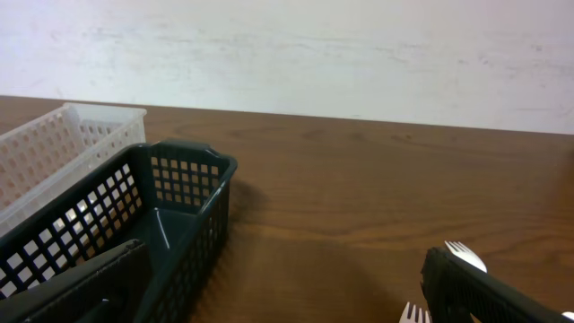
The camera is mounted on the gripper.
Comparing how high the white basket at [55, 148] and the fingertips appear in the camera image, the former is higher.
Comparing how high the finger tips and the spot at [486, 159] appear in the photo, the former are lower.
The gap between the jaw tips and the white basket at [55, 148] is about 16.6 inches.
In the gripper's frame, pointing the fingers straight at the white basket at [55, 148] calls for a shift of 12.1 inches to the left and 2.9 inches down.
